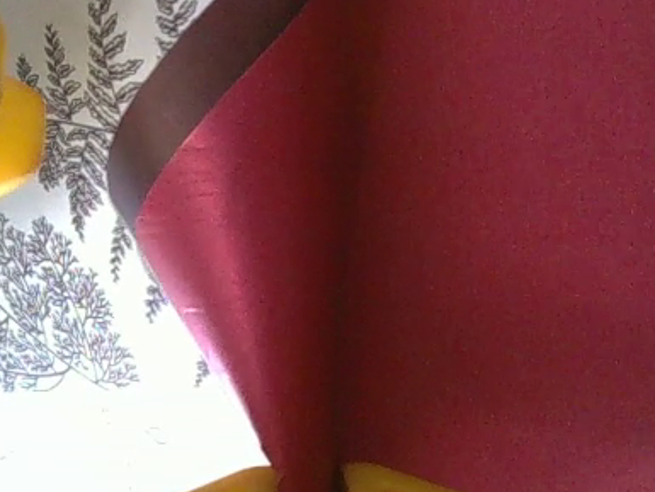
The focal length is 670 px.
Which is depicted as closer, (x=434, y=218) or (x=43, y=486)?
(x=434, y=218)

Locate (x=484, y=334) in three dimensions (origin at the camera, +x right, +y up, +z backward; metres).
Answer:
(0.022, -0.013, -0.096)

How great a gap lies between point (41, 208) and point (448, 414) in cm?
10.9

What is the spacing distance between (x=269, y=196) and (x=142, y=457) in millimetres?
112

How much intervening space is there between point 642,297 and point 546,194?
0.061ft

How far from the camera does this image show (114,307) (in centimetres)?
15.4

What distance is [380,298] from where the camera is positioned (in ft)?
0.307

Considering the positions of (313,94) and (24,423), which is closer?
(313,94)

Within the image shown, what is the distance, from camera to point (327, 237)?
8.5 cm

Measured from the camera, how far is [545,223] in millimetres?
91

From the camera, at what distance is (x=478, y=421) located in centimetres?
9.9

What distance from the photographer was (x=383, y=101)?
8.8 cm

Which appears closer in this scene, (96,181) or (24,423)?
(96,181)

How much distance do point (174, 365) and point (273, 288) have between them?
3.17 inches

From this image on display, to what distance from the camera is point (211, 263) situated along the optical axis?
0.078 meters

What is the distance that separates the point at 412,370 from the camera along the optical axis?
97 millimetres

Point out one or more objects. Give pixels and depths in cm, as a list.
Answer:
- paper [572, 174]: 8.9 cm

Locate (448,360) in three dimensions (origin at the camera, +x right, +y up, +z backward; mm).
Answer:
(17, -16, -97)
